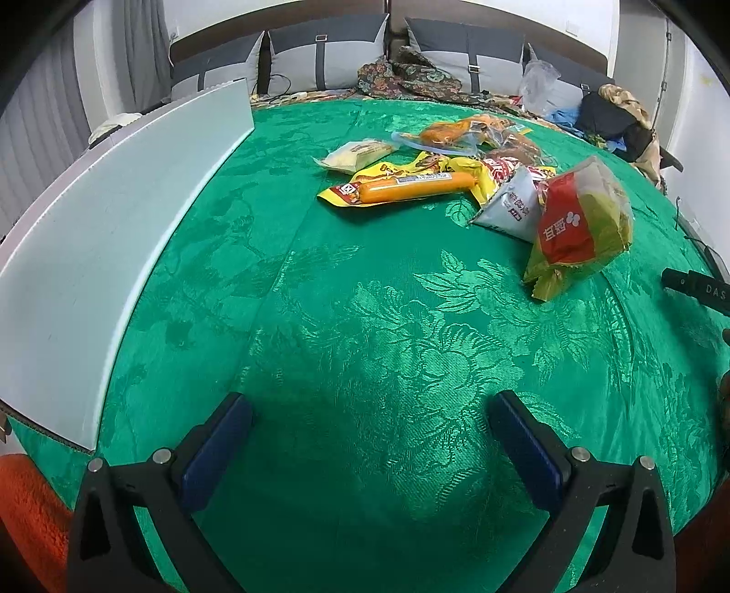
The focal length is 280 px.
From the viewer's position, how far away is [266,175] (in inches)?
9.47

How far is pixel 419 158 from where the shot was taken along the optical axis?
240mm

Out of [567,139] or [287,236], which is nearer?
[287,236]

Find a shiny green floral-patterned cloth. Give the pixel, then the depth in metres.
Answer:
(347, 329), 0.134 metres

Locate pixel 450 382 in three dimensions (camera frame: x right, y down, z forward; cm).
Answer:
(3.6, 3.0, 11.7)

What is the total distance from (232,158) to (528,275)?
346 millimetres

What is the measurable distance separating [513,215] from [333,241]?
0.12 m

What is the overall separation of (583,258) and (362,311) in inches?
4.66

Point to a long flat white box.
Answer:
(105, 237)

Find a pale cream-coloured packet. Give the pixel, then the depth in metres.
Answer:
[354, 155], 0.216 metres

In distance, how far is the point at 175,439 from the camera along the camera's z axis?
0.10 m

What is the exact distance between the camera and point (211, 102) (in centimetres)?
21.4

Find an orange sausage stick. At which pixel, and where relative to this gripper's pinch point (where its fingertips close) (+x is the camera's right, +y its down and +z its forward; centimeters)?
(411, 185), offset (2.9, -12.2, 4.4)

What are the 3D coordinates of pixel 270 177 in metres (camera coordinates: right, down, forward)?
(-0.095, -0.132, 0.237)

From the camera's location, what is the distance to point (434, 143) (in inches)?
9.20

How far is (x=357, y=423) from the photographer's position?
10.7 cm

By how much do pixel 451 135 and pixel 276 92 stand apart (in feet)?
3.90

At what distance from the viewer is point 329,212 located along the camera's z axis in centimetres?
19.2

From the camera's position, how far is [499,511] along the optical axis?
0.08m

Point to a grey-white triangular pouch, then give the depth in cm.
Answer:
(513, 205), 16.0 cm

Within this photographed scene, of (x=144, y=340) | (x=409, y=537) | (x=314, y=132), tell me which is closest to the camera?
(x=409, y=537)

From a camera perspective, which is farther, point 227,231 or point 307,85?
point 307,85
